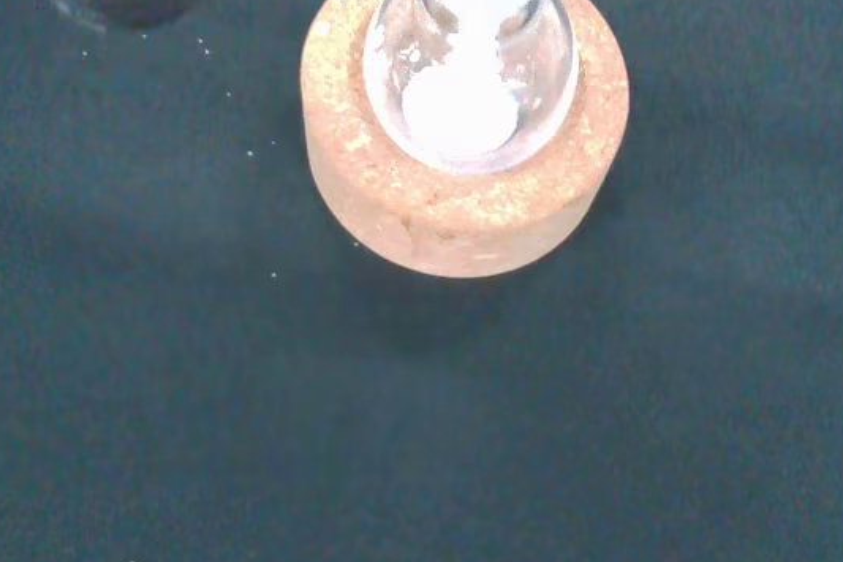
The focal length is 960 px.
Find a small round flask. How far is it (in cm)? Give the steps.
Position in the image: (470, 64)
Opposite edges: (364, 79), (576, 79)
Span in pixels = 576 - 364 = 212 px
True span: about 4.9 cm
Distance = focal length * true span / span in pixels = 960 * 4.9 / 212 = 22.2 cm
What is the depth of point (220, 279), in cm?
23.8
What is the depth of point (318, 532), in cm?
22.3
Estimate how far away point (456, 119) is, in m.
0.222
